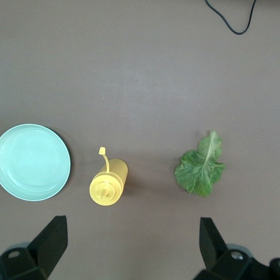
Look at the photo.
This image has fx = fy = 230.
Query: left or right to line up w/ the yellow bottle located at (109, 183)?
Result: Left, judging by the image.
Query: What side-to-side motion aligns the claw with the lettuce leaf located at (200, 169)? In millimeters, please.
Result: 142 mm right to line up with the lettuce leaf located at (200, 169).
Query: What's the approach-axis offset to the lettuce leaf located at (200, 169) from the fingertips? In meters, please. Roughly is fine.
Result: 0.40 m or so.
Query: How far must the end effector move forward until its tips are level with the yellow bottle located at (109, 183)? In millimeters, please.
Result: Looks like 251 mm.
